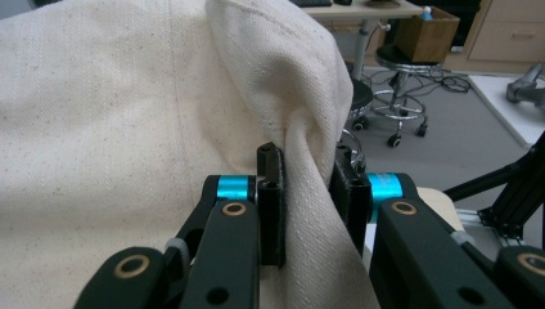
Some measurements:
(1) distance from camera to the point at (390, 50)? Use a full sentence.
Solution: The range from the camera to the point at (390, 50) is 4.5 ft.
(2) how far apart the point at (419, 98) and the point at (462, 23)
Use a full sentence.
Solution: The segment joining the point at (419, 98) and the point at (462, 23) has a length of 2.5 ft.
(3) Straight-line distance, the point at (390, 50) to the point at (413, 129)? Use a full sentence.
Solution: The distance from the point at (390, 50) to the point at (413, 129) is 1.6 ft.
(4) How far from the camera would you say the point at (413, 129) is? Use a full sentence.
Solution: From the look of it, the point at (413, 129) is 5.3 ft from the camera.
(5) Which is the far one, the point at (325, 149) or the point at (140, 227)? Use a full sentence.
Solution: Of the two, the point at (325, 149) and the point at (140, 227), the farther is the point at (140, 227).
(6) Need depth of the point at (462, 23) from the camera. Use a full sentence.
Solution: In this image, the depth of the point at (462, 23) is roughly 6.8 ft.
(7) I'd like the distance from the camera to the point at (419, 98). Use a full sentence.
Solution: The image puts the point at (419, 98) at a depth of 6.2 ft.
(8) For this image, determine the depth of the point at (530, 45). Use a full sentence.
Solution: In camera coordinates, the point at (530, 45) has a depth of 6.7 ft.
